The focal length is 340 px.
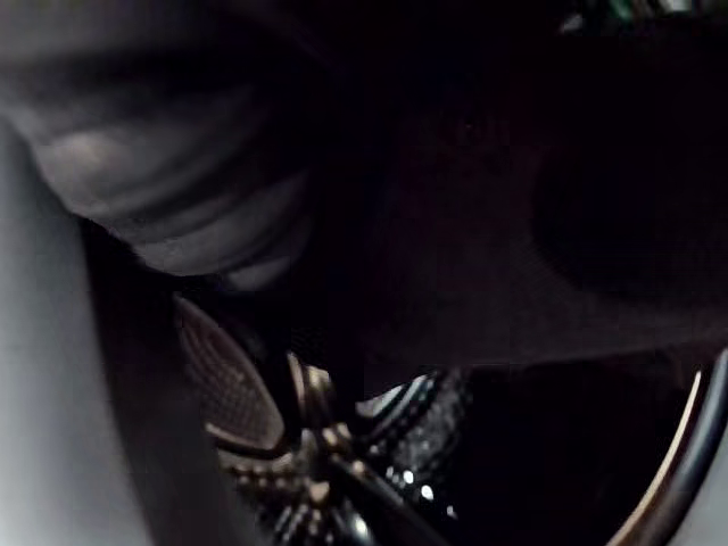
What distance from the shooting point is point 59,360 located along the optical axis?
0.284 ft

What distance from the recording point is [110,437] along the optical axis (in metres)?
0.076

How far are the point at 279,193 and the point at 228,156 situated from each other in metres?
0.012

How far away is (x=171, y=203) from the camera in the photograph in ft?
0.180

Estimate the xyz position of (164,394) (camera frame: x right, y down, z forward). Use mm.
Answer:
(-35, 20, 63)

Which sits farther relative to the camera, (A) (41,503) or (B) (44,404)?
(B) (44,404)

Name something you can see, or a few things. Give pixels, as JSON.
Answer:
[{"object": "washing machine", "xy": [422, 444]}]

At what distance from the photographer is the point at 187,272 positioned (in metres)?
0.068

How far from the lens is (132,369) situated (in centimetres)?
8.4

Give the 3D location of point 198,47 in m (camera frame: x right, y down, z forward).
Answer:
(-0.020, -0.031, 0.044)

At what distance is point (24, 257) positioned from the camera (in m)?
0.057

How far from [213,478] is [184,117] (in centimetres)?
6.2

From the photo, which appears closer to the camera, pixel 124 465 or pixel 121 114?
pixel 121 114

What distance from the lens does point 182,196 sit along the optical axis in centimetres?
5.5

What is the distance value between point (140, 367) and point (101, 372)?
0.022 m

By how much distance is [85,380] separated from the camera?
0.283ft
